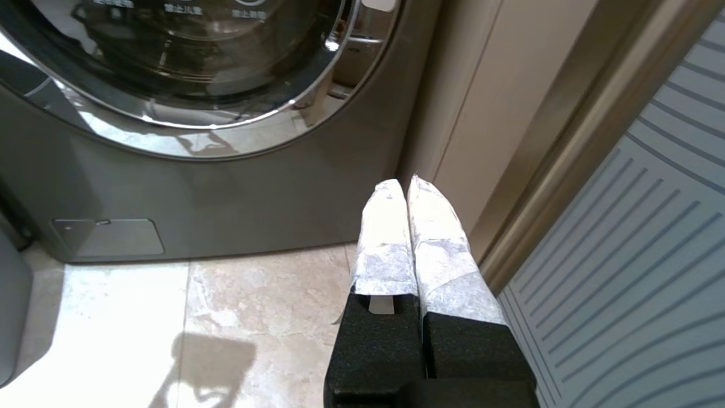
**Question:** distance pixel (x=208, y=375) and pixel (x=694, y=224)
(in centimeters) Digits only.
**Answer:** 69.4

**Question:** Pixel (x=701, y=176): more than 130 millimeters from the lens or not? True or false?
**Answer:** true

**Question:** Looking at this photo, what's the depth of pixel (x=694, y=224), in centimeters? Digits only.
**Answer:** 23.0

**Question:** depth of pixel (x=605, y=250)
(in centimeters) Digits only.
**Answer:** 28.2

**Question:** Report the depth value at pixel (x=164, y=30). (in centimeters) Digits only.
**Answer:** 47.4

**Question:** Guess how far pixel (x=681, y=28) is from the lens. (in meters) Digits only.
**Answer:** 0.253

